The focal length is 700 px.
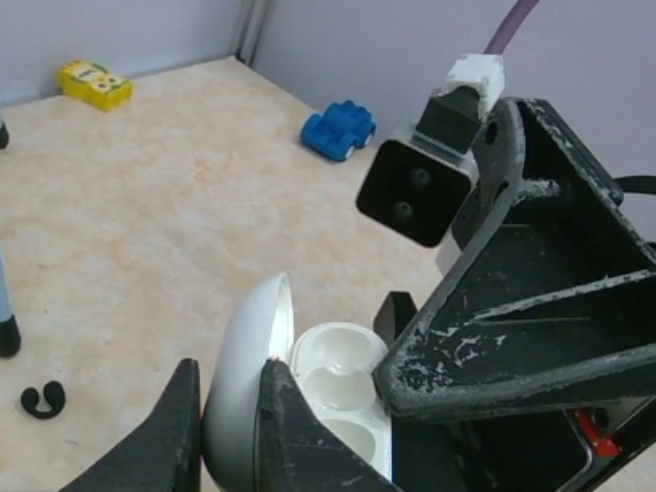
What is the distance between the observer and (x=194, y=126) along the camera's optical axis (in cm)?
74.1

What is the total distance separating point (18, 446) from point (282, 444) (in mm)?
350

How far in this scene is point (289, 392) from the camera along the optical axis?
0.121 m

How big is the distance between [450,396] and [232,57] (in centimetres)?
87.2

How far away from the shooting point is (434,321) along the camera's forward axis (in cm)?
17.3

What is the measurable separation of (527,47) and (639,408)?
0.620 metres

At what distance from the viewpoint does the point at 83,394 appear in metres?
0.429

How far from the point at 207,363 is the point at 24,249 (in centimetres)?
17.0

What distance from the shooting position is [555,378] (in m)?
0.168

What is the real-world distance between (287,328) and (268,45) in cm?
84.1

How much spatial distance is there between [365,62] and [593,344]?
28.93 inches

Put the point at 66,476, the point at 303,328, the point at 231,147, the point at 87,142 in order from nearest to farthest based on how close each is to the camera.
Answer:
the point at 66,476
the point at 303,328
the point at 87,142
the point at 231,147

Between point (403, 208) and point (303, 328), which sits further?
point (303, 328)

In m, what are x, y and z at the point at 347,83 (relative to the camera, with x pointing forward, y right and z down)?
(0.896, 0.021, -0.202)

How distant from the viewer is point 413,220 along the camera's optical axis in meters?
0.297

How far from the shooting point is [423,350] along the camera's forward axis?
16.5 cm

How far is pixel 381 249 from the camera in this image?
676mm

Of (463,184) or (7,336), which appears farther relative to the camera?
(7,336)

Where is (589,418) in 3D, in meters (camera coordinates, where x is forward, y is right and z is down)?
(0.214, 0.076, 0.051)

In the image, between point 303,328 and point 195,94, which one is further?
point 195,94

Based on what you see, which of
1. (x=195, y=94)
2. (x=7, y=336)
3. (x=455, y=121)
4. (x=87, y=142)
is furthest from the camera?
(x=195, y=94)

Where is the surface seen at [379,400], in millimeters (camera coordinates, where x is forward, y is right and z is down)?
(158, 11, 35)

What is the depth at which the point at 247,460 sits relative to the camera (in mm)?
127
